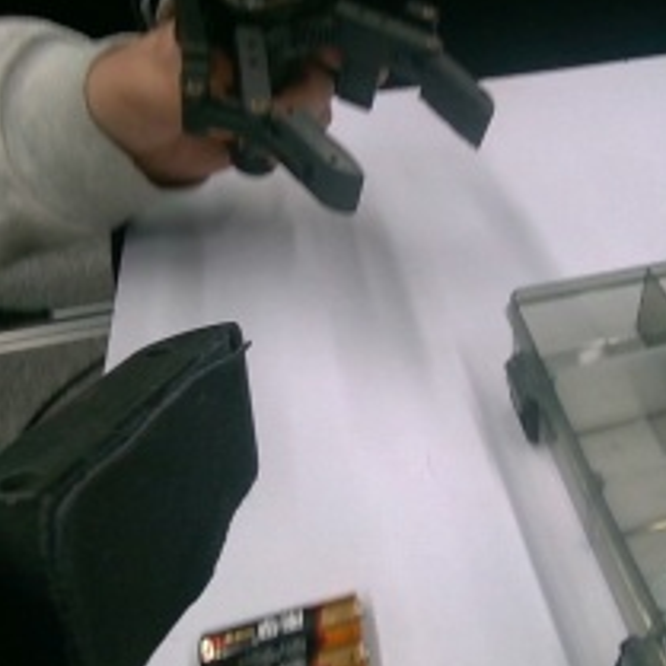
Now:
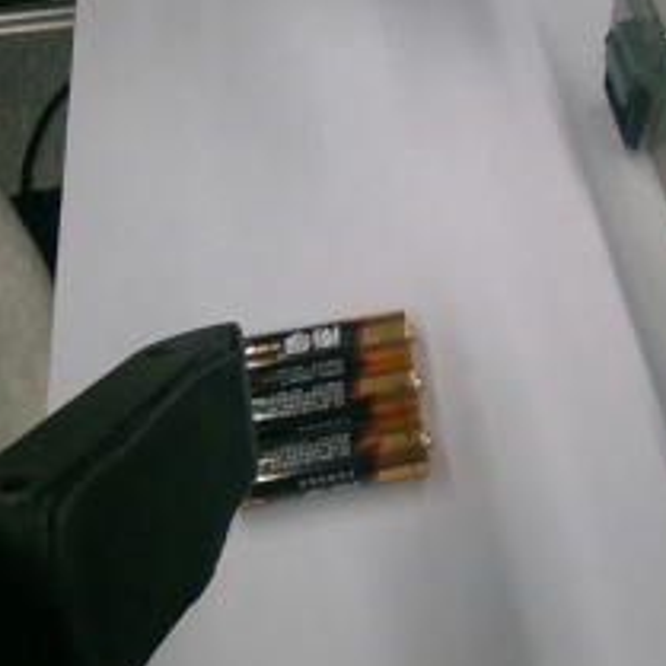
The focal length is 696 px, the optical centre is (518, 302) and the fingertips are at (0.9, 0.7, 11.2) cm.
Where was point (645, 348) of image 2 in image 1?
[551, 607]
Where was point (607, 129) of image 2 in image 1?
[514, 428]
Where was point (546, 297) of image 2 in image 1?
[470, 571]
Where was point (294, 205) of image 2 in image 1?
[269, 508]
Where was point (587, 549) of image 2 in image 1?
out of view
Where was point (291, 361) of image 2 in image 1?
[263, 644]
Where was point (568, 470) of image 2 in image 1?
out of view
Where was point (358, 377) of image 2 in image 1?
[317, 653]
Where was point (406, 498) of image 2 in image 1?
out of view
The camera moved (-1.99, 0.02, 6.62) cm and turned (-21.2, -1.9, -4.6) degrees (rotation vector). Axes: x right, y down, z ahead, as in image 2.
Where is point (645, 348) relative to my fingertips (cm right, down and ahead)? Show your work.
In image 1: (551, 607)
Lens distortion: small
Corrected for the turn = (551, 607) rotated by (21.2, 1.9, 4.6) degrees = (558, 335)
Parallax in x = 558 - 645 = -87 px
Pixels from centre = 558 - 518 = 40 px
Depth = (focal length * move right - pixels from centre * move ahead) / parallax = (696 * (-1.99) - 40 * 6.62) / (-87) = (-1385.04 - 264.8) / (-87) = -1649.84 / (-87) = 19.0 cm
Right of the camera = (x - centre x) * depth / focal length = (645 - 518) * 19.0 / 696 = 3.5 cm
Down from the camera = (y - centre y) * depth / focal length = (348 - 302) * 19.0 / 696 = 1.3 cm
Offset = (right, down, depth) - fingertips = (3.5, 1.3, 19.0) - (0.9, 0.7, 11.2) = (2.6, 0.6, 7.8) cm
Between the fingers? no
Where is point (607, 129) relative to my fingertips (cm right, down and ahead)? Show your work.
In image 1: (514, 428)
Lens distortion: small
Corrected for the turn = (514, 428) rotated by (21.2, 1.9, 4.6) degrees = (538, 168)
Parallax in x = 538 - 607 = -69 px
Pixels from centre = 538 - 518 = 20 px
Depth = (focal length * move right - pixels from centre * move ahead) / parallax = (696 * (-1.99) - 20 * 6.62) / (-69) = (-1385.04 - 132.4) / (-69) = -1517.44 / (-69) = 22.0 cm
Right of the camera = (x - centre x) * depth / focal length = (607 - 518) * 22.0 / 696 = 2.8 cm
Down from the camera = (y - centre y) * depth / focal length = (129 - 302) * 22.0 / 696 = -5.5 cm
Offset = (right, down, depth) - fingertips = (2.8, -5.5, 22.0) - (0.9, 0.7, 11.2) = (1.9, -6.2, 10.8) cm
Between the fingers? no
